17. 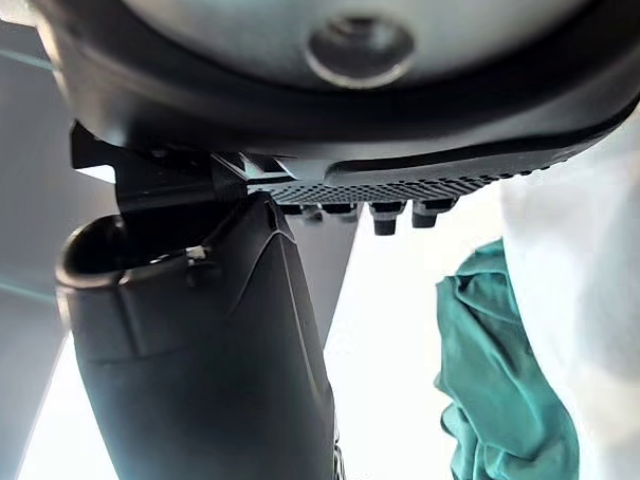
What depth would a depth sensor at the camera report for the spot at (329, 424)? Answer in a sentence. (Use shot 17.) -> The spot at (329, 424) appears at a camera distance of 85 mm.
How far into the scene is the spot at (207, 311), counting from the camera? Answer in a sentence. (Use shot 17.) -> The spot at (207, 311) appears at a camera distance of 53 mm.
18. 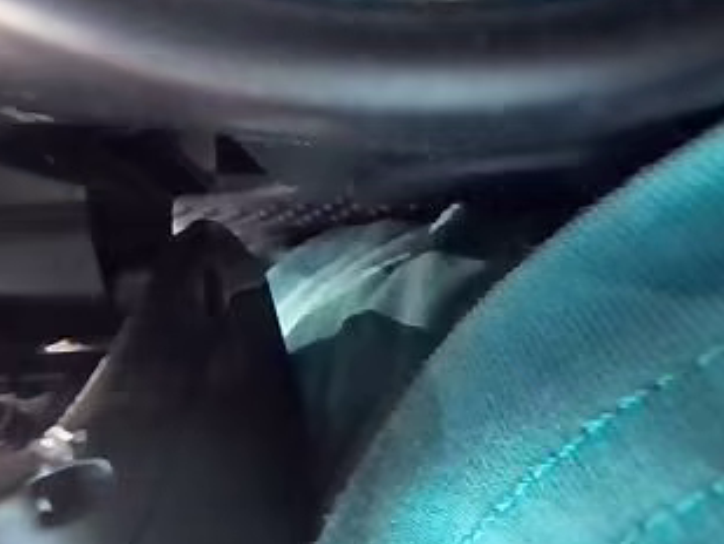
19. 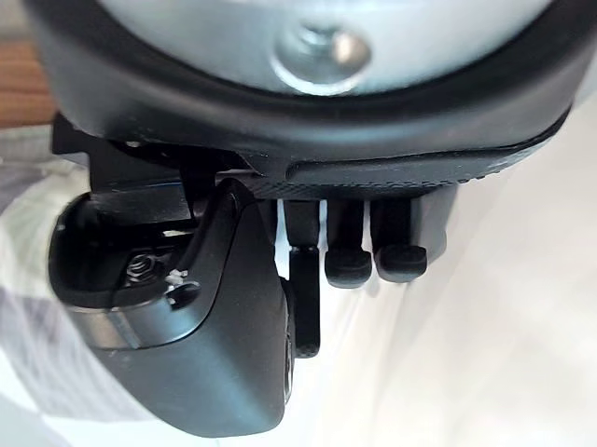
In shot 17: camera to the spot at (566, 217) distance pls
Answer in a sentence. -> Seen from the camera, the spot at (566, 217) lies at a depth of 120 mm.
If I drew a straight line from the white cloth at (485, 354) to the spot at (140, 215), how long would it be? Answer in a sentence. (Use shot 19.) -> The segment joining the white cloth at (485, 354) and the spot at (140, 215) has a length of 153 mm.
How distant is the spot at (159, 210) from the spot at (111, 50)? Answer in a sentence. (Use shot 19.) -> The actual distance between the spot at (111, 50) and the spot at (159, 210) is close to 30 mm.
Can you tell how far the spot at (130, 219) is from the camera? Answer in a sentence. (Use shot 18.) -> The camera is separated from the spot at (130, 219) by 66 mm.
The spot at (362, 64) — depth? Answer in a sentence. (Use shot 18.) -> Along the camera's viewing axis, the spot at (362, 64) is 53 mm out.
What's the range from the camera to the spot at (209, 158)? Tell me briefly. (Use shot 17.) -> The scene depth at the spot at (209, 158) is 63 mm.
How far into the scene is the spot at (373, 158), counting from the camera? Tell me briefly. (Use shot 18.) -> The spot at (373, 158) is at a depth of 64 mm.
